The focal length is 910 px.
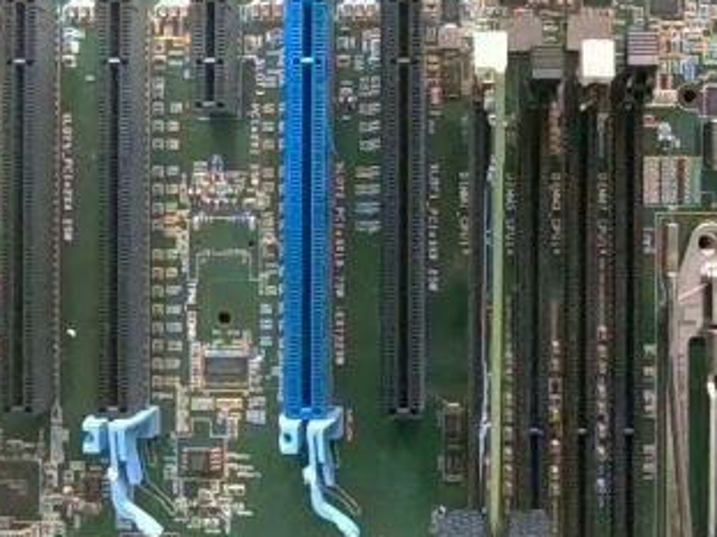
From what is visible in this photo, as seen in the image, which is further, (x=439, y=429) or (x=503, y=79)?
(x=439, y=429)

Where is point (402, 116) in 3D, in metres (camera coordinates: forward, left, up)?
(0.196, -0.010, 0.033)

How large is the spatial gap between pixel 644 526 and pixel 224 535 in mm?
93

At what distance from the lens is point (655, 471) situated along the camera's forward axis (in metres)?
0.198

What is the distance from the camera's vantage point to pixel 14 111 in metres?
0.202

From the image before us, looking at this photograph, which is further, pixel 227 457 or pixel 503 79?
pixel 227 457

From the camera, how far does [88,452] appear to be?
21.2 centimetres

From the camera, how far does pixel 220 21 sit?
7.77 inches

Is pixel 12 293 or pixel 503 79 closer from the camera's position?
pixel 503 79

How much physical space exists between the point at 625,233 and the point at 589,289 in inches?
0.58

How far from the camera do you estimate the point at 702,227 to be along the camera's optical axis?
0.638 feet

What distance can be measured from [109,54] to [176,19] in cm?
1.7

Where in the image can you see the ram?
(496, 307)

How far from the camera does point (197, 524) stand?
0.691 ft

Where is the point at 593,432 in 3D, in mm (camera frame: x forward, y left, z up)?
(198, -52, -36)

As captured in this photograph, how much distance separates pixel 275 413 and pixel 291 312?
2.5cm

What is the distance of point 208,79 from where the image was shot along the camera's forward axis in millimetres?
198

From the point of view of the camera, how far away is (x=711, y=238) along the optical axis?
0.638 ft
